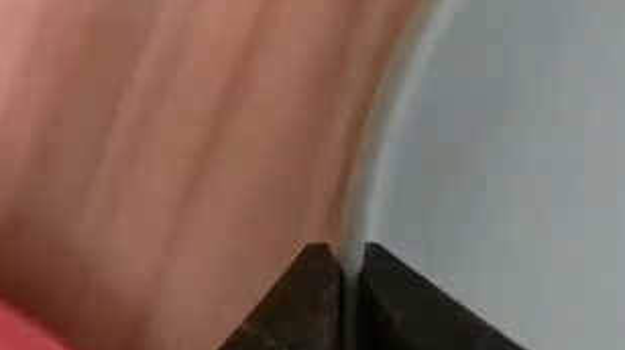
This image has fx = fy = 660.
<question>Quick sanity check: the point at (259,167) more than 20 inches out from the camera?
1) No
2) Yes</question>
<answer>1)</answer>
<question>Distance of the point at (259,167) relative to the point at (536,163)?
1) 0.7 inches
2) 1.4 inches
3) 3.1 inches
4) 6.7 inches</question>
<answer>3)</answer>
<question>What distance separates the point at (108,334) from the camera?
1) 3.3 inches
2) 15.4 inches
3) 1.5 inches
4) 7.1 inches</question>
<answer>4)</answer>
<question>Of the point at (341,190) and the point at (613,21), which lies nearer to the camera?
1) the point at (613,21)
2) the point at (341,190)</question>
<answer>1)</answer>
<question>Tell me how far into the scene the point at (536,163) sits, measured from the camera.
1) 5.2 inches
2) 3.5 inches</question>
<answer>1)</answer>
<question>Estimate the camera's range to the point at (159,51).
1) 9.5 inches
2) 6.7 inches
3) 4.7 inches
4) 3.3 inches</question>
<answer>2)</answer>
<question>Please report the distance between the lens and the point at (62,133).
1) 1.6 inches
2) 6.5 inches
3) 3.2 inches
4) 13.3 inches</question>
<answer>2)</answer>
